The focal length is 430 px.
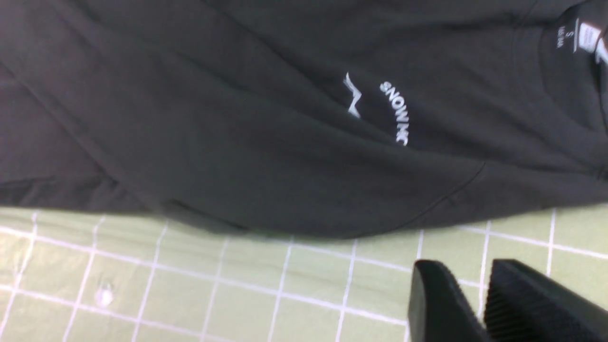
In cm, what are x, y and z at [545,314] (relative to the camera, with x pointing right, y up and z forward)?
(4.7, -2.7, 8.7)

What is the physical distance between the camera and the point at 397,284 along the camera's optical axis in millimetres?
319

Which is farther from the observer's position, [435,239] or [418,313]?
[435,239]

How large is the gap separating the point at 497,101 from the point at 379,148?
104mm

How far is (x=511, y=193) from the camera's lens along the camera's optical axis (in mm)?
333

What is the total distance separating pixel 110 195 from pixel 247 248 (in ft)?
0.371

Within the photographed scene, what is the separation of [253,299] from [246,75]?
0.584 ft

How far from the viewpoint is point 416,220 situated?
330 millimetres

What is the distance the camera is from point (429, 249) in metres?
0.325

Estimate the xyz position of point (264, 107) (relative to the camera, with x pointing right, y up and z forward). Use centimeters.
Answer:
(-3.9, 5.8, 34.8)

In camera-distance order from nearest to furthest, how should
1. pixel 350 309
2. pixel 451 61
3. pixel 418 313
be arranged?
1. pixel 418 313
2. pixel 350 309
3. pixel 451 61

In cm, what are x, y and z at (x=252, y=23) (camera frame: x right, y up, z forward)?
(-5.0, 13.1, 36.2)

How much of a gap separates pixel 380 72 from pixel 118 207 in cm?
23.5

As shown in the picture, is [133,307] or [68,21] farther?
[68,21]

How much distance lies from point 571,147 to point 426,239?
13.7 centimetres

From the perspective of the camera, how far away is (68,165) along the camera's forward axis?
33.7 centimetres

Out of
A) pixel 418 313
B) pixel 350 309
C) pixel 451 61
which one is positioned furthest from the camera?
pixel 451 61

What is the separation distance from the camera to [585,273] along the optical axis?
32.1 centimetres

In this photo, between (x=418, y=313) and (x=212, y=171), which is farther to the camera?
(x=212, y=171)

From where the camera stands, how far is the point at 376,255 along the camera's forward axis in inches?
12.77

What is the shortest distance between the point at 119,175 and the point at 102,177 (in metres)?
0.014

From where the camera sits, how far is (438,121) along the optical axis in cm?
34.6

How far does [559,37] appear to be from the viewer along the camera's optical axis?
361 mm
